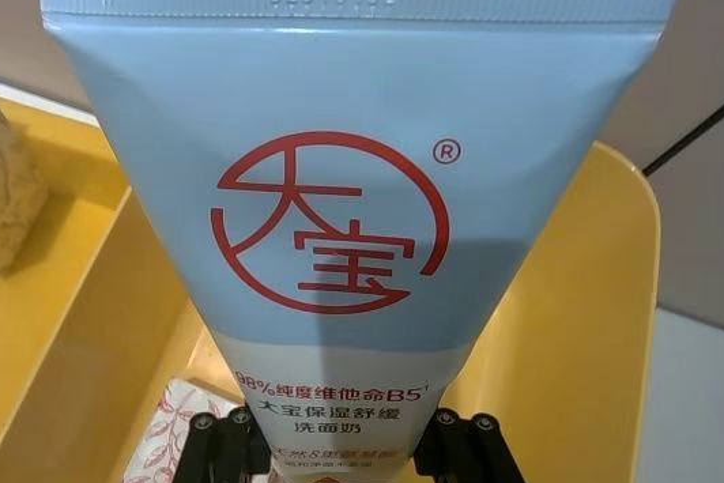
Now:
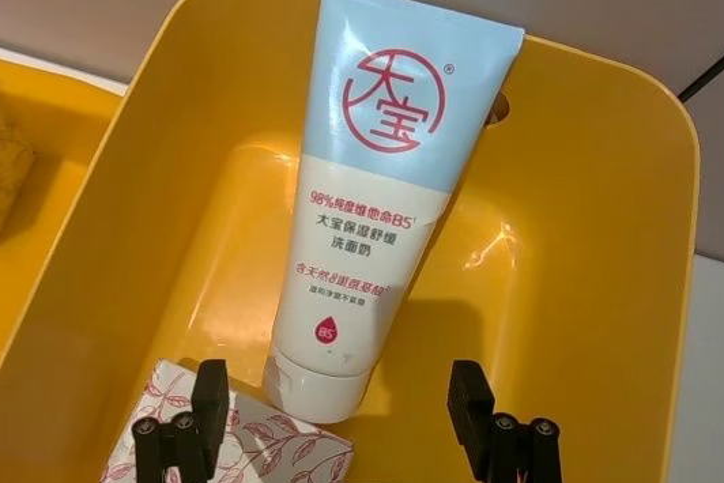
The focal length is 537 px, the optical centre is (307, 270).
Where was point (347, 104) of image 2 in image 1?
moved
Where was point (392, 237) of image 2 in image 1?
moved
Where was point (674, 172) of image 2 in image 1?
[639, 235]
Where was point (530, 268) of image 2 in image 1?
[511, 315]
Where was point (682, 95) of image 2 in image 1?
[646, 168]
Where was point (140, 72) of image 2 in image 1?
hidden
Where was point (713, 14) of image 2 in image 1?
[669, 105]
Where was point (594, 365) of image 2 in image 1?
[569, 408]
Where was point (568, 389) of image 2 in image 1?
[545, 430]
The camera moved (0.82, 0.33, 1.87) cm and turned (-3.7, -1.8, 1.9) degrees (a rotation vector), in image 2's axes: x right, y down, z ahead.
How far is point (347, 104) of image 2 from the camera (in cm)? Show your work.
Same point in image 1: it moved, so can't triangulate
Depth ≈ 19.5 cm
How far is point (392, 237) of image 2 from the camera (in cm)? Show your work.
Same point in image 1: it moved, so can't triangulate
Depth ≈ 21.1 cm
